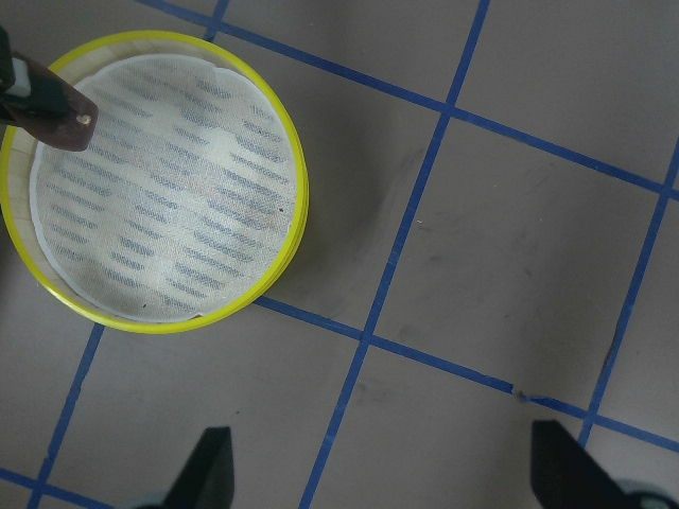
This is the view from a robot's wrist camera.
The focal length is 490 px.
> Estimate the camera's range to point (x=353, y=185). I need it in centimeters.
47.6 centimeters
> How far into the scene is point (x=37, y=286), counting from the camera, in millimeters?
464 millimeters
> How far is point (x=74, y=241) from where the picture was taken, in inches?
14.9 inches
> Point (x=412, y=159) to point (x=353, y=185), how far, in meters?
0.062 meters
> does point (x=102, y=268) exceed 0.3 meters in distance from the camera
yes
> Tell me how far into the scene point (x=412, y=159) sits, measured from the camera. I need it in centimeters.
47.8 centimeters
